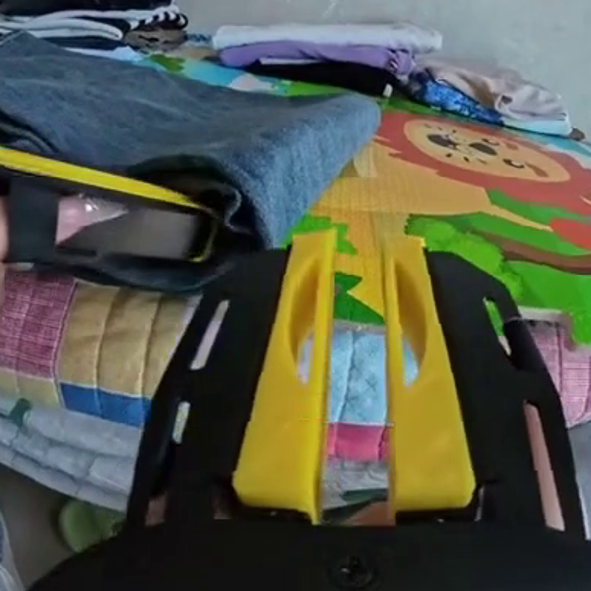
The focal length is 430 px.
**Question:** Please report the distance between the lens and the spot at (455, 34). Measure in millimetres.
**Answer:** about 1010 millimetres

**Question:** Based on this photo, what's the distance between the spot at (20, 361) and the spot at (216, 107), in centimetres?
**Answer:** about 31.5 centimetres

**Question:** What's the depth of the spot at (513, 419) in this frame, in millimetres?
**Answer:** about 67 millimetres

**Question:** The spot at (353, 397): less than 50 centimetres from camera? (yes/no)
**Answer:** yes

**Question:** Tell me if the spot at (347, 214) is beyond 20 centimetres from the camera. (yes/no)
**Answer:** yes

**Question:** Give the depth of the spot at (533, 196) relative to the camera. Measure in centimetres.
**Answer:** about 43.3 centimetres

